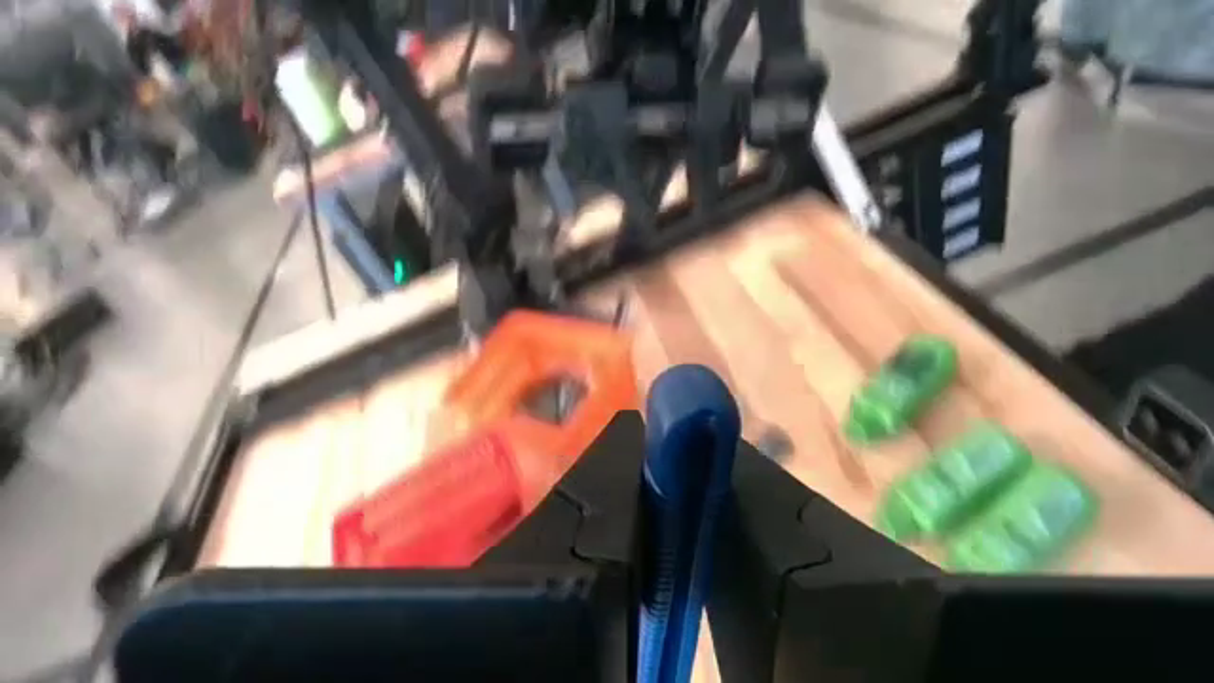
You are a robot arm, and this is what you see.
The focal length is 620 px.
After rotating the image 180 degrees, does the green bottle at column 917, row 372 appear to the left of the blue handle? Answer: yes
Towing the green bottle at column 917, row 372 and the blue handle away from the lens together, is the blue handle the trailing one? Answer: yes
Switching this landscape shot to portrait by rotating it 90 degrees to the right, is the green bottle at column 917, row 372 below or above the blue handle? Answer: below
